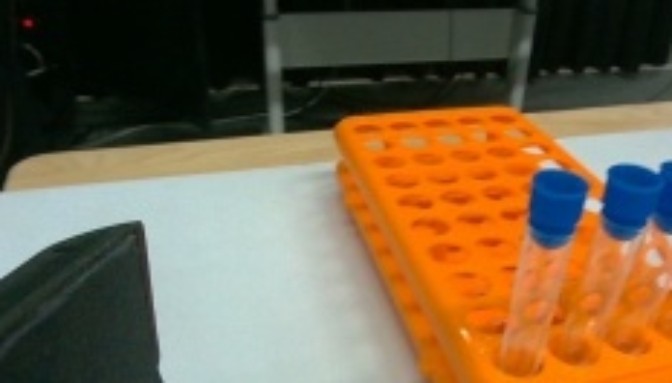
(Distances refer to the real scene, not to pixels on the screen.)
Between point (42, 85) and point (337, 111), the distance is 0.87 metres.
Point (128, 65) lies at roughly 1.83 metres from the camera.
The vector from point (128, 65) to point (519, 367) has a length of 1.79 metres.
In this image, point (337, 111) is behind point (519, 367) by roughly 1.94 metres.
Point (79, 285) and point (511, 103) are 1.96 metres apart.
